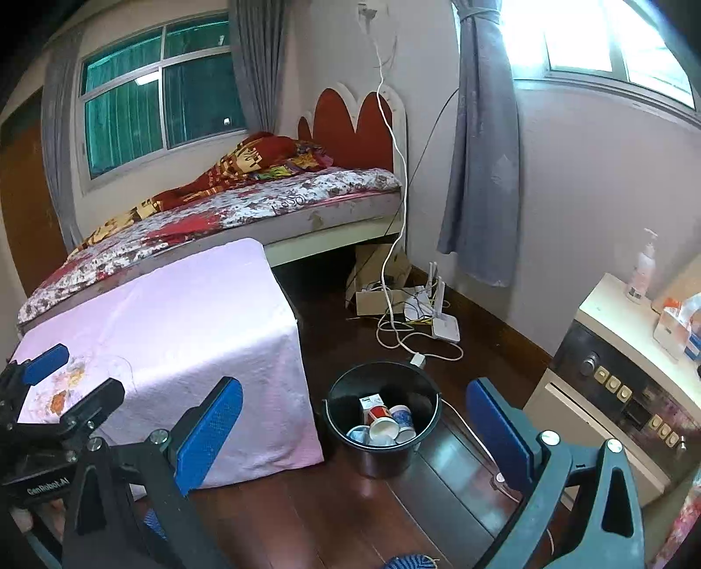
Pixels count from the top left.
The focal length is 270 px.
Q: distance between the bin at column 377, row 460 and the wooden floor at column 351, row 517 (centimeters)? Roughly is fine.
=> 19 centimeters
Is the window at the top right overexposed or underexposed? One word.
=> Overexposed
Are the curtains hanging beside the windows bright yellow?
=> No, the curtains beside the windows are grey.
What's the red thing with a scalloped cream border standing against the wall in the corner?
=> It's the headboard of the bed.
From where this photo was taken, how far away is the bin at column 377, row 460 (centimeters)? Roughly is fine.
=> 50 centimeters
